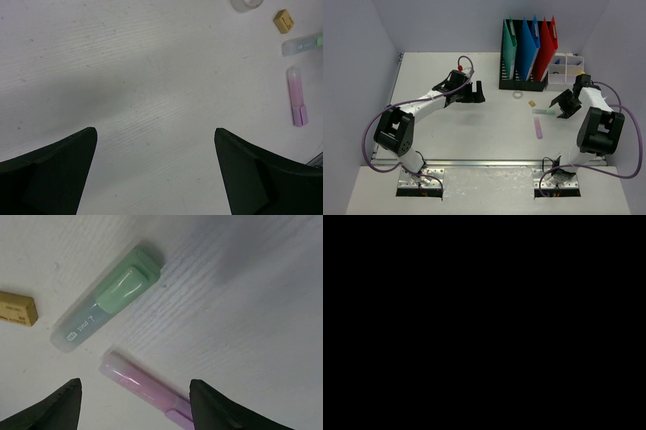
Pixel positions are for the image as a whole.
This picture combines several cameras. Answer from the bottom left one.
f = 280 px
Check whether the green highlighter located at (111, 297) sits less than 0.1 metres away from the jaw tips. Write 1 for yes and 0 for no.
1

